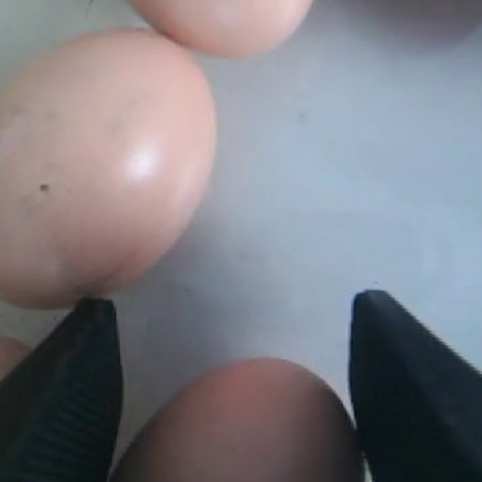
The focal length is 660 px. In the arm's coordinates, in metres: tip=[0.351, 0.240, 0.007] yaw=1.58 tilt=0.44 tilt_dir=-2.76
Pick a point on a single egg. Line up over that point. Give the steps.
Single egg: at (241, 436)
Spot straight below the gripper: (233, 347)
Offset right in the image ≈ 0.004 m
Offset up in the image ≈ -0.008 m
Image right, in the arm's axes = (cos(yaw), sin(yaw)) = (cos(1.58), sin(1.58)) = (-0.009, 1.000)
Image up, in the arm's axes = (-sin(yaw), cos(yaw)) = (-1.000, -0.009)
Move = offset right * image right + offset up * image up = 0.004 * (-0.009, 1.000) + (-0.008) * (-1.000, -0.009) = (0.008, 0.004) m
New position = tip + move = (0.351, 0.240) + (0.008, 0.004) = (0.359, 0.244) m
Distance to move = sqrt(0.008^2 + 0.004^2) = 0.009 m
Lined up before the move (within 0.02 m)? 0.009 < 0.02, so yes
